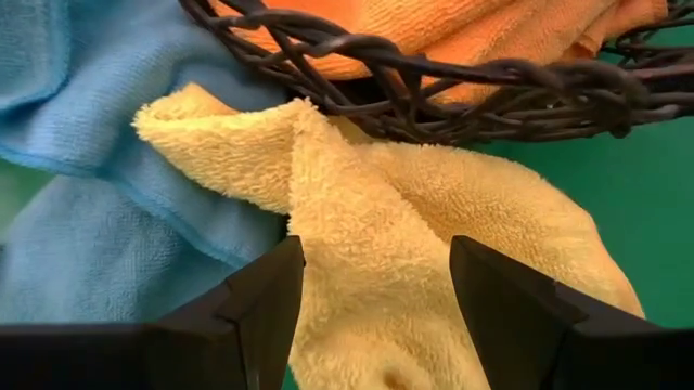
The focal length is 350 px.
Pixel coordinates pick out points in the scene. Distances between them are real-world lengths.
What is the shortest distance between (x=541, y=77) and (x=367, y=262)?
0.075 m

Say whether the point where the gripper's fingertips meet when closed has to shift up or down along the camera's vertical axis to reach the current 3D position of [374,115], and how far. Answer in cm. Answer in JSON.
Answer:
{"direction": "up", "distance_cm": 4.9}

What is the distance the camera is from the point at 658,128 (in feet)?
0.656

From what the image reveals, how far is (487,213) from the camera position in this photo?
0.136m

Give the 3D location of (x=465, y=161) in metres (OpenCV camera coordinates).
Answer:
(0.047, -0.013, 0.137)

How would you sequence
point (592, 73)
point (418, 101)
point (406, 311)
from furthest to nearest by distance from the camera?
point (406, 311), point (418, 101), point (592, 73)

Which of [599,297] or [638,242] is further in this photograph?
[638,242]

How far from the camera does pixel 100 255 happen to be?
14.7 centimetres

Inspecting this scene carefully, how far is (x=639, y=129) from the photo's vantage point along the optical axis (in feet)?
0.658

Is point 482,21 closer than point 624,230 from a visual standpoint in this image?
Yes

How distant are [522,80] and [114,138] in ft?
0.452

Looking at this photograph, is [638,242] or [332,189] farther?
[638,242]

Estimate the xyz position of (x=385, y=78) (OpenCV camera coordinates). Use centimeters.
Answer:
(1.1, -3.4, 10.2)

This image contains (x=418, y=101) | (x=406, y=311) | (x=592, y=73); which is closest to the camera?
(x=592, y=73)

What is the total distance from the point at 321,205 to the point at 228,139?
1.67 inches

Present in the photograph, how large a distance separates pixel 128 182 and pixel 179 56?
0.178 feet

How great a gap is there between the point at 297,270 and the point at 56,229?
0.404 ft

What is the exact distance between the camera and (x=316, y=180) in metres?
0.120

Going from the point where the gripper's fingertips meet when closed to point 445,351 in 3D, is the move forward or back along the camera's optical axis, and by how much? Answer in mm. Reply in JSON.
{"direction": "forward", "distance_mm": 22}

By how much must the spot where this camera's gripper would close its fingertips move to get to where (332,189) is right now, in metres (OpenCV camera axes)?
(-0.015, -0.021, 0.011)

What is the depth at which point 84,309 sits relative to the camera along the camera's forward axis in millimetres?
144

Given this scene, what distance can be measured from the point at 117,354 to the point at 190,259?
131 mm

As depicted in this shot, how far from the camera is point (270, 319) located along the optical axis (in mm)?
72

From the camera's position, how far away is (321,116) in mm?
122

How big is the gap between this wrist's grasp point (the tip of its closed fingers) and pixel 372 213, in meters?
0.018

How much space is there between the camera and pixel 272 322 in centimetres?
7.4

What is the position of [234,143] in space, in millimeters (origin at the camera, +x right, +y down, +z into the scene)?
(-40, -19, 128)
